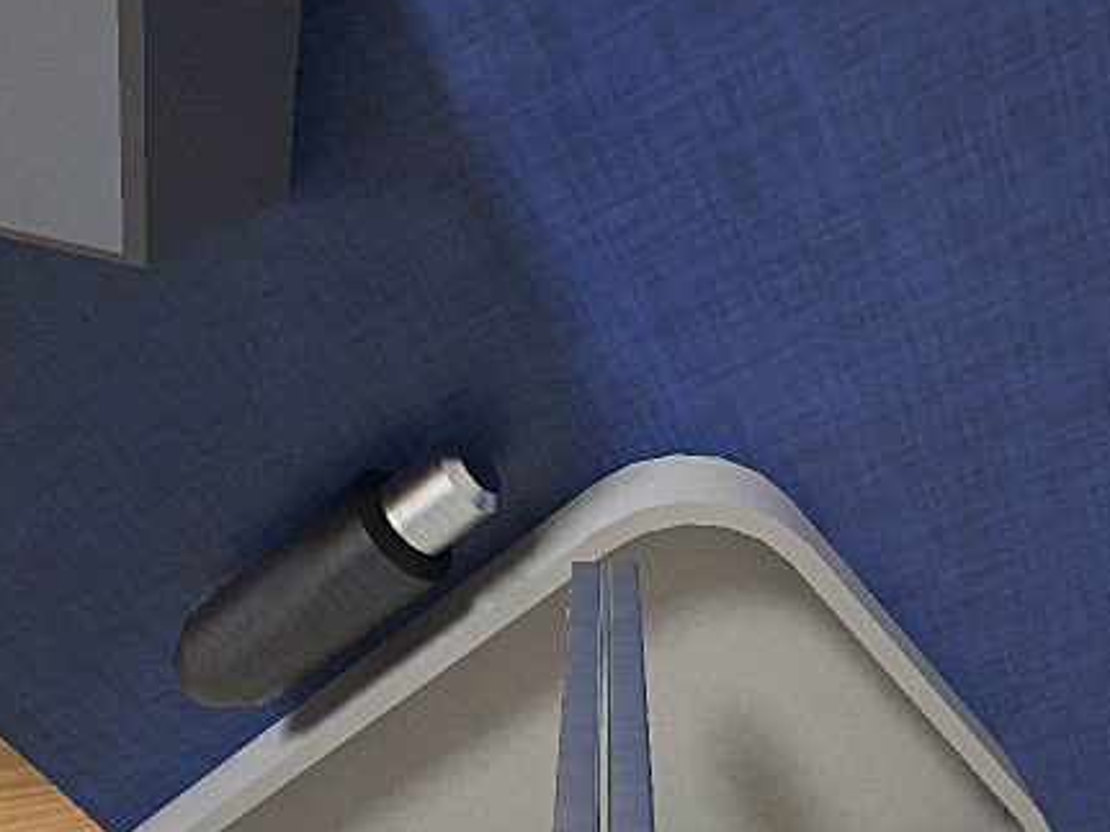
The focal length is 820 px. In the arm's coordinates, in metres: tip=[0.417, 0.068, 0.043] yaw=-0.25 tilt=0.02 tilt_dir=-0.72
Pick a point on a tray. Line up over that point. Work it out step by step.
Tray: pixel (462, 794)
Where the gripper would land: (603, 552)
Gap right in the picture ≈ -0.024 m
Gap up in the picture ≈ -0.058 m
Picture right, in the arm's axes = (cos(yaw), sin(yaw)) = (cos(-0.25), sin(-0.25)) = (0.969, -0.247)
Picture up, in the arm's axes = (-sin(yaw), cos(yaw)) = (0.247, 0.969)
Move = gap right · picture right + gap up · picture up = -0.024 · (0.969, -0.247) + (-0.058) · (0.247, 0.969) = (-0.038, -0.050) m
New position = tip + move = (0.417, 0.068) + (-0.038, -0.050) = (0.379, 0.018) m
Length of the move = √((-0.038)² + (-0.050)²) = 0.063 m
Already lined up (within 0.02 m)? 0.063 ≥ 0.02, so no
